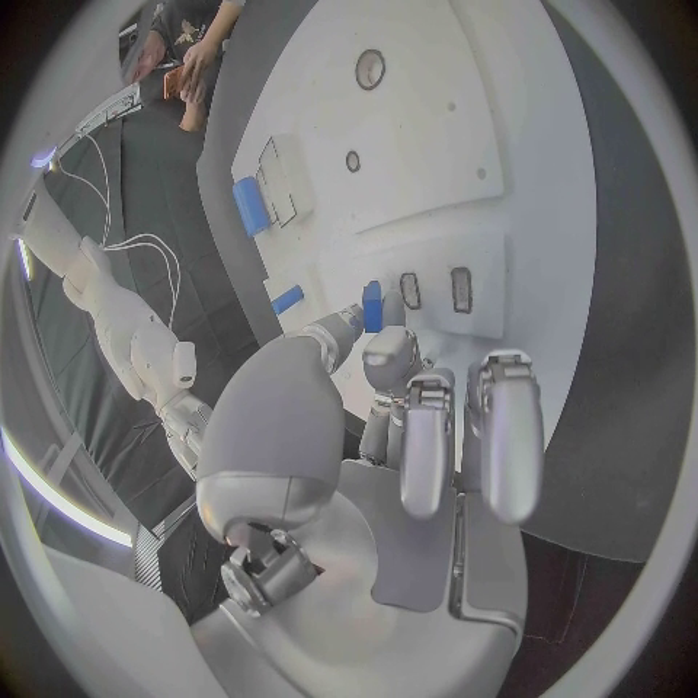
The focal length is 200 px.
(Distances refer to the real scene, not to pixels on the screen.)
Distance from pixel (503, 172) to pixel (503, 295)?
About 2.1in
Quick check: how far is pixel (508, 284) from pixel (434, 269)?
About 1.8in
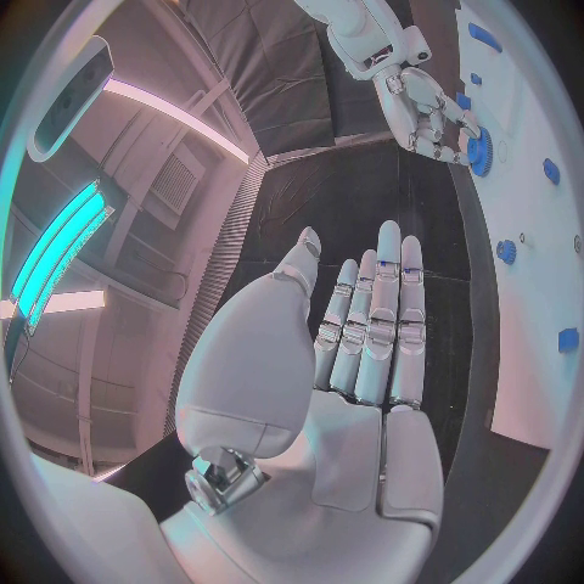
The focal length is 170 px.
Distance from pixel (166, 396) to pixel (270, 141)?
About 90.1in
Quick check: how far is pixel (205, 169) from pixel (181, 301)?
About 55.0in
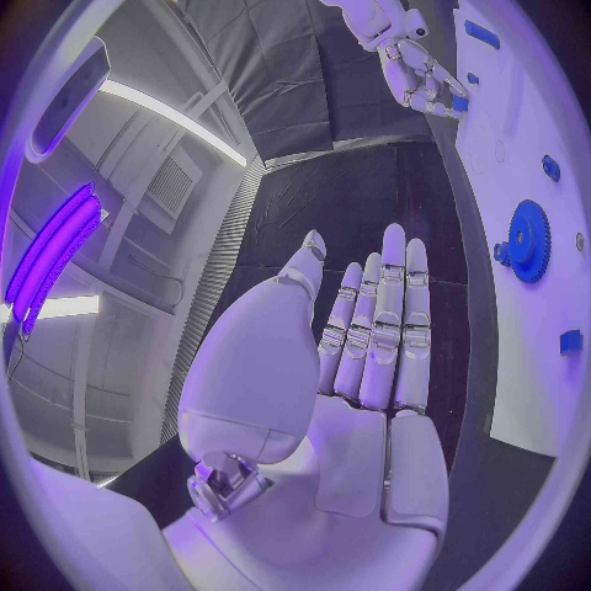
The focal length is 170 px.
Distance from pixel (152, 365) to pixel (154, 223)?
About 48.5in
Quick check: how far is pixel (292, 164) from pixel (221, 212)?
About 40.5in
